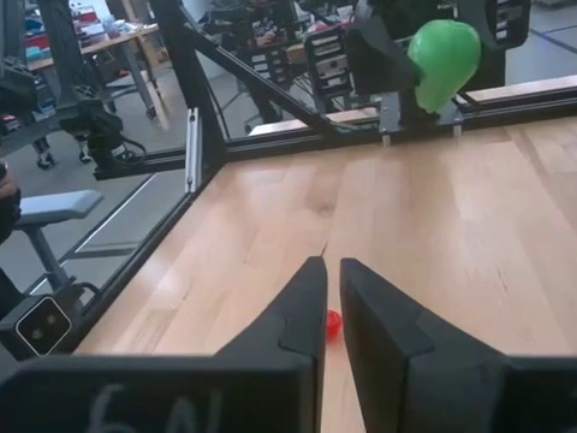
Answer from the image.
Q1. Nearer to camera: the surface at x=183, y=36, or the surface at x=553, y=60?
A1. The surface at x=183, y=36.

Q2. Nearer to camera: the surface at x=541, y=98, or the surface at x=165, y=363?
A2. The surface at x=165, y=363.

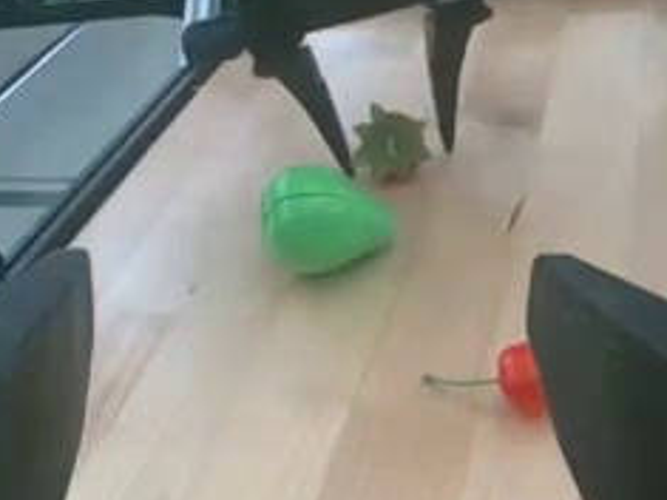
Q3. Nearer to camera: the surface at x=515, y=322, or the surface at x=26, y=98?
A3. The surface at x=515, y=322.

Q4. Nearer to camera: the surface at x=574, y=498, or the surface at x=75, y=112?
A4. The surface at x=574, y=498.

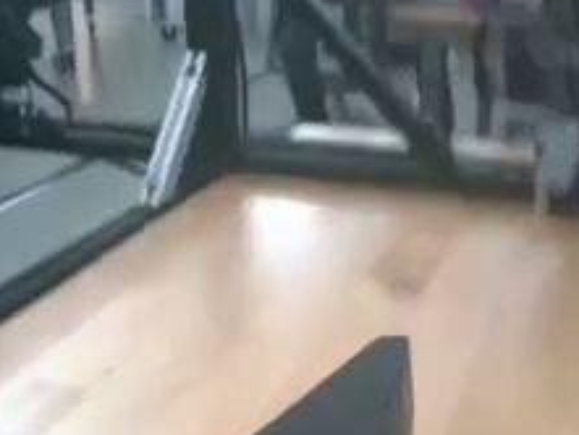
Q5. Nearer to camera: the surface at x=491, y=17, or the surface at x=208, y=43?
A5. The surface at x=491, y=17.

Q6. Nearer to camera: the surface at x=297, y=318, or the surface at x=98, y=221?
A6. The surface at x=297, y=318.

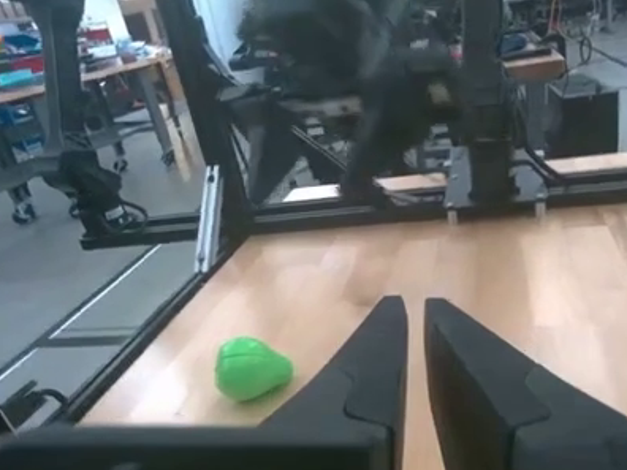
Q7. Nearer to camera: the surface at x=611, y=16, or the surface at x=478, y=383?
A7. The surface at x=478, y=383.

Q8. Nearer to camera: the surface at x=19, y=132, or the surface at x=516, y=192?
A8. The surface at x=516, y=192.

